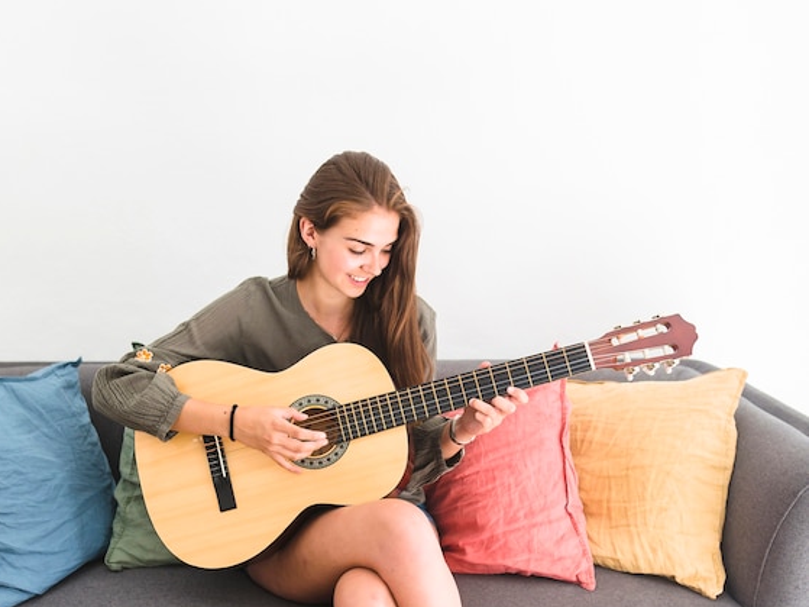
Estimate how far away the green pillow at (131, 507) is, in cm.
191.4
